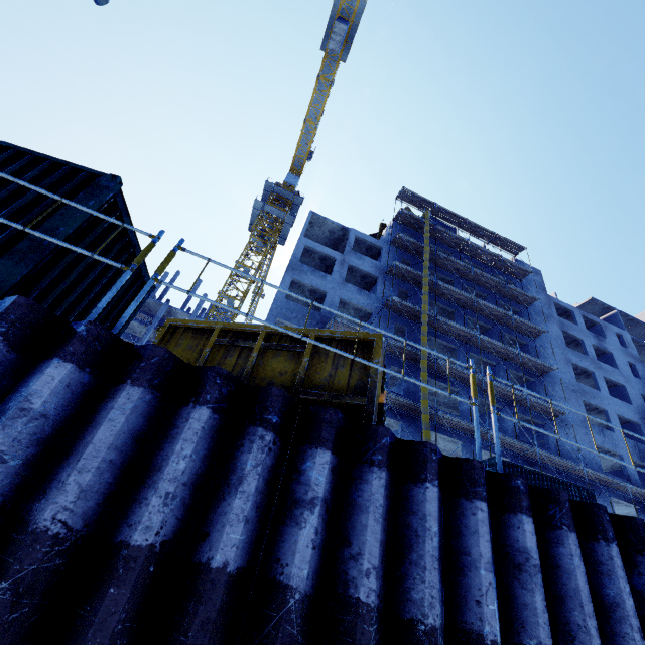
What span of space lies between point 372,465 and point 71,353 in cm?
244

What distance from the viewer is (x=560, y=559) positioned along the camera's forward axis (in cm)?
287

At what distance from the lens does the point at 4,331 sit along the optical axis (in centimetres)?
224

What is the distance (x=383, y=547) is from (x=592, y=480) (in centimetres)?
3156

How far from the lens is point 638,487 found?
84.7ft

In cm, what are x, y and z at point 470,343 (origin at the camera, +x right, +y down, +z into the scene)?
(1244, 174, 2717)

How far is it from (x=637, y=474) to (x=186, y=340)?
3737 cm

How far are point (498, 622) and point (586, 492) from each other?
66.5ft

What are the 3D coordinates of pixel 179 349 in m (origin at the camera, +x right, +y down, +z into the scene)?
(-2.26, 0.42, 5.11)

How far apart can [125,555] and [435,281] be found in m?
28.4

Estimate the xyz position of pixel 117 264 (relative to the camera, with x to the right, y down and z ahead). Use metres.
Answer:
(-1.99, -0.56, 3.13)

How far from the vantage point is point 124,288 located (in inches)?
220

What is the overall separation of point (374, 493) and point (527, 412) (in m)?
28.9

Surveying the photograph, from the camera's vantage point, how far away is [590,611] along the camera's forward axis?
8.70ft

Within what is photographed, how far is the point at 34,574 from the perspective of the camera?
1713 millimetres

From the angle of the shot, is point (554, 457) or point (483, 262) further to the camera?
point (483, 262)

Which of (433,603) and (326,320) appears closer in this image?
(433,603)

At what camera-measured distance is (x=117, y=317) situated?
18.7ft

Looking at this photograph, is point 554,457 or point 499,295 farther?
point 499,295

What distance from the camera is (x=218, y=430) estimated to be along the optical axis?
2477 mm

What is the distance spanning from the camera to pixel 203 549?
206 centimetres

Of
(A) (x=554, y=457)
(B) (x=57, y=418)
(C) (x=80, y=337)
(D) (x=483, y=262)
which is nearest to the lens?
(B) (x=57, y=418)

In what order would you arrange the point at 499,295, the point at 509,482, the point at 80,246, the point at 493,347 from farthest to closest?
the point at 499,295 → the point at 493,347 → the point at 80,246 → the point at 509,482
